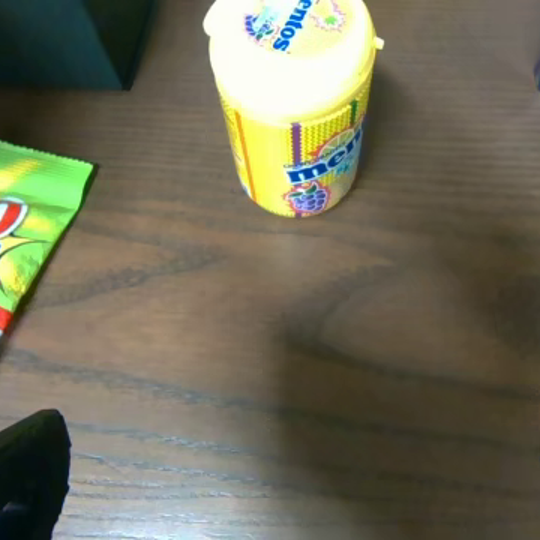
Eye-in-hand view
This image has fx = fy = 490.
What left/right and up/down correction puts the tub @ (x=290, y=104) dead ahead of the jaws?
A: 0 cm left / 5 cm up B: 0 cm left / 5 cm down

A

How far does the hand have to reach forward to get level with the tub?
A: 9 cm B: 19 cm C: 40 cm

A

